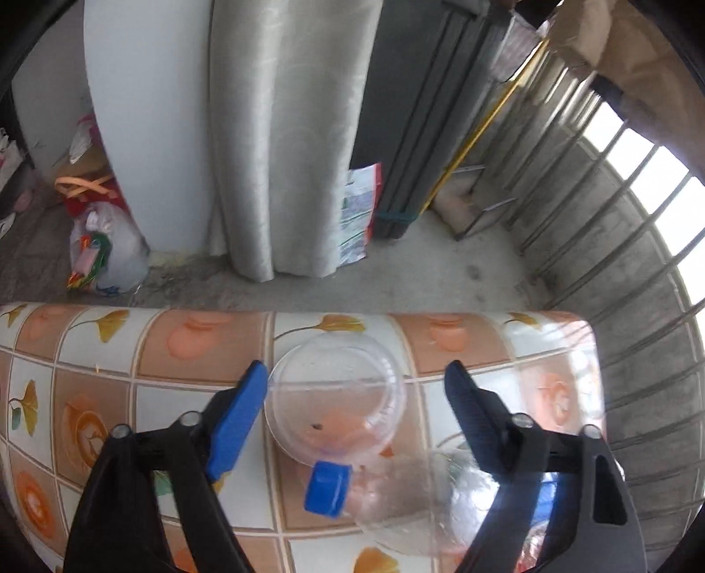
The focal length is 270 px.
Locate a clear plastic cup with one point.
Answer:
(335, 396)

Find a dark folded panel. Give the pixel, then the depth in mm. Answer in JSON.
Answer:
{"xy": [418, 110], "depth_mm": 466}

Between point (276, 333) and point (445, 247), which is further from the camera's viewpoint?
point (445, 247)

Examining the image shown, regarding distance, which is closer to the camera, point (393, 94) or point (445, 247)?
point (393, 94)

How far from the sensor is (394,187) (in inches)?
26.26

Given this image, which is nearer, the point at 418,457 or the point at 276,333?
the point at 418,457

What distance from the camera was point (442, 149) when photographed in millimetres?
563

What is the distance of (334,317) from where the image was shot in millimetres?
219

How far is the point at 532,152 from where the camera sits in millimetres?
893

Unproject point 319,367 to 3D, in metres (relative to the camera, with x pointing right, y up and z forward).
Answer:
(-0.023, -0.050, 0.183)

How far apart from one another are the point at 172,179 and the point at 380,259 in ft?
2.086

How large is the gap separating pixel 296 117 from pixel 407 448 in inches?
19.89

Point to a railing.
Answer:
[623, 249]

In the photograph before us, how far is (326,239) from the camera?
63.6cm

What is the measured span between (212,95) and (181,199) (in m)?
0.289

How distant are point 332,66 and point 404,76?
157 millimetres

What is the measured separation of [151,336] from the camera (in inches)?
6.52

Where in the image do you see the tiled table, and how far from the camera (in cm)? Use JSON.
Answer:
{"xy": [176, 352], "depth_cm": 16.5}

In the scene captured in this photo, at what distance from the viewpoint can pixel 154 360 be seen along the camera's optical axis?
157mm

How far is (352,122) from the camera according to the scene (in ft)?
1.378

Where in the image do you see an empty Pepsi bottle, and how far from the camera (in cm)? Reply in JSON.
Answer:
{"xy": [396, 498], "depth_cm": 14.5}

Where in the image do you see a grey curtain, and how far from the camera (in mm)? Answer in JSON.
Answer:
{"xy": [282, 132], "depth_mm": 422}

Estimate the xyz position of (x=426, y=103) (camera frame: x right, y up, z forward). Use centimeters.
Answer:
(15.6, 40.4, 45.2)
